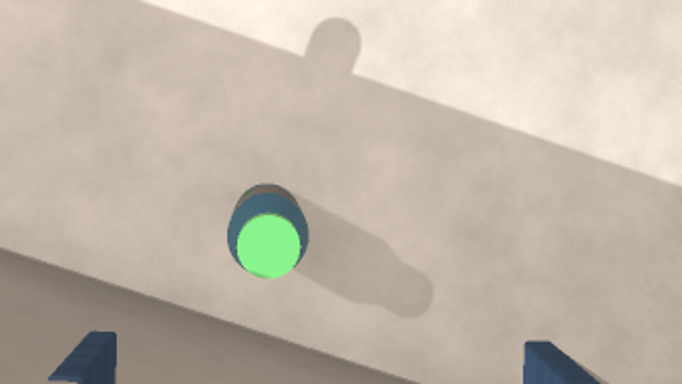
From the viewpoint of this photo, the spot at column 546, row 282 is 50.9 centimetres away.
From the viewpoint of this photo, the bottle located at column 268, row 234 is 35.6 centimetres away.
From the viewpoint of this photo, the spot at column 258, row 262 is 35.6 centimetres away.
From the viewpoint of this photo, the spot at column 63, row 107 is 46.7 centimetres away.
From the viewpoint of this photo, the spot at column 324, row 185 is 48.9 centimetres away.
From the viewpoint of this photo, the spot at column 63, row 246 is 47.4 centimetres away.
